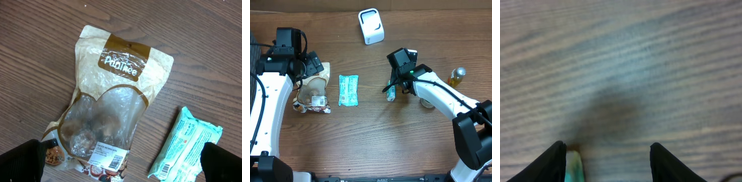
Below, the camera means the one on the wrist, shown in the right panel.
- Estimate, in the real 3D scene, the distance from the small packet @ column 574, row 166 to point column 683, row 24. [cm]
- Point column 683, row 24 lies at a distance from the small packet @ column 574, row 166 of about 17.0cm.
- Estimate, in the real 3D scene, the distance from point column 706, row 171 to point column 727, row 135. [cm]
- Point column 727, row 135 lies at a distance from point column 706, row 171 of about 3.9cm.
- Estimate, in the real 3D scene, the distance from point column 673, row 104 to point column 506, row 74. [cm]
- Point column 506, row 74 lies at a distance from point column 673, row 104 of about 16.6cm.
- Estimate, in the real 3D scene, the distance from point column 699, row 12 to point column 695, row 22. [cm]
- Point column 695, row 22 lies at a distance from point column 699, row 12 of about 1.1cm.
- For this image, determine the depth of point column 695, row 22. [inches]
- Seen from the camera, point column 695, row 22 lies at a depth of 6.5in.
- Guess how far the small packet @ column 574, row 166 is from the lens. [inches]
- In camera coordinates, the small packet @ column 574, row 166 has a depth of 5.8in.
